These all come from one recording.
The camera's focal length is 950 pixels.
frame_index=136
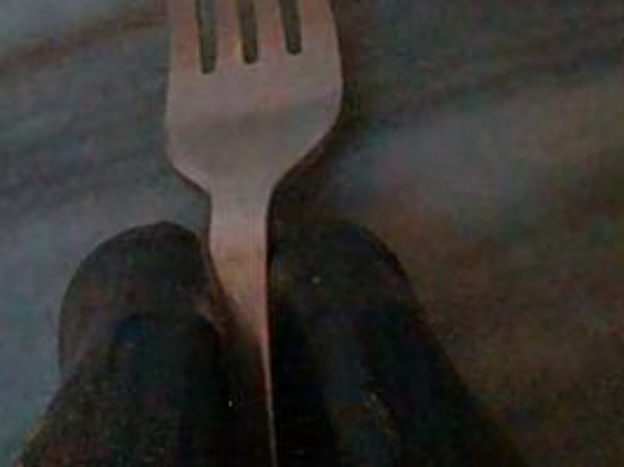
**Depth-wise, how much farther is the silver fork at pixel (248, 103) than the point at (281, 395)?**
It's 0.038 m farther away.

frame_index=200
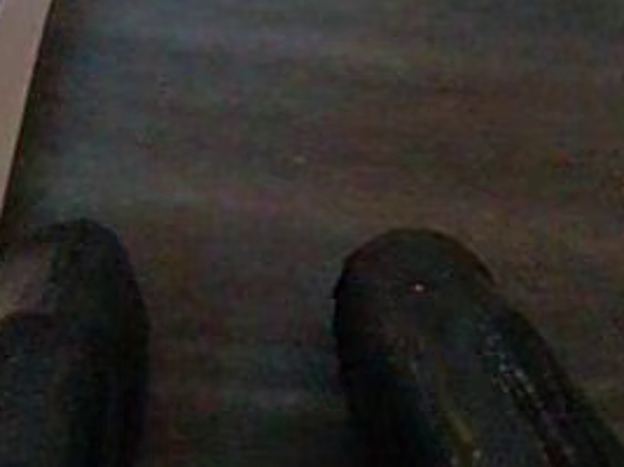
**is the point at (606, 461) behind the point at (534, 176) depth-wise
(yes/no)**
no

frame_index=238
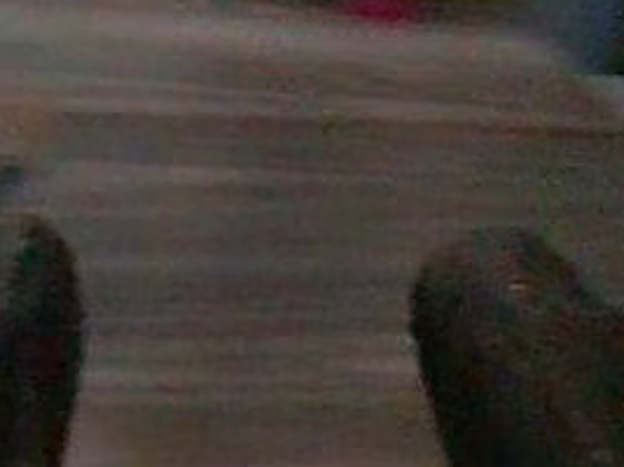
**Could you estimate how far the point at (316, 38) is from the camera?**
That's 0.468 m.

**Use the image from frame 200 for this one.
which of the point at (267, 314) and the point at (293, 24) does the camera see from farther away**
I'd go with the point at (293, 24).

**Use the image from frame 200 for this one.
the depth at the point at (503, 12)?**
It's roughly 0.147 m from the lens.

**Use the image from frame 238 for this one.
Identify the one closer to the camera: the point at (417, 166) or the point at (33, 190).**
That's the point at (33, 190).

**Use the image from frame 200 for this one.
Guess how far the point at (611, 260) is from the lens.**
I'd say 0.124 m.

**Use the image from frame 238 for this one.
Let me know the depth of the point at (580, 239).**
0.337 m, roughly.

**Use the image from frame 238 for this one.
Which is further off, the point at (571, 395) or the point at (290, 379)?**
Probably the point at (290, 379).

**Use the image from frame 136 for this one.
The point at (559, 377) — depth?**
Close to 0.095 m.

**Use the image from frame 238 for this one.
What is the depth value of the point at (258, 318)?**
Roughly 0.258 m from the viewpoint.

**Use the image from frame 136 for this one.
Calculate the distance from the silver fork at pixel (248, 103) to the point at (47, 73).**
Just about 0.037 m.

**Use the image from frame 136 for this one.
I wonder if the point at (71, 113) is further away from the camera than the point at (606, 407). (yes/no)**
yes

